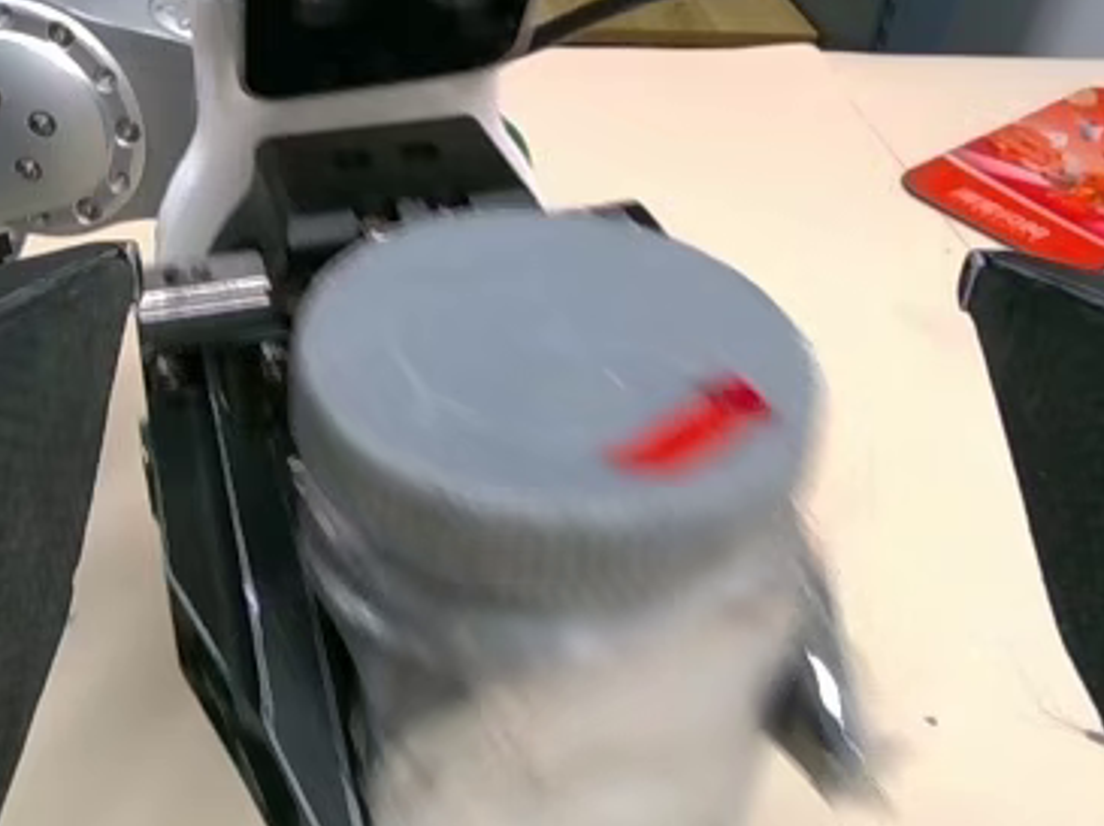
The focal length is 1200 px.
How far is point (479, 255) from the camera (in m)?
0.104
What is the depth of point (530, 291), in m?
0.100
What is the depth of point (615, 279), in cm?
10.1
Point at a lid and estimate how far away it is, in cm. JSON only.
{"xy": [552, 409], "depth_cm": 8.9}
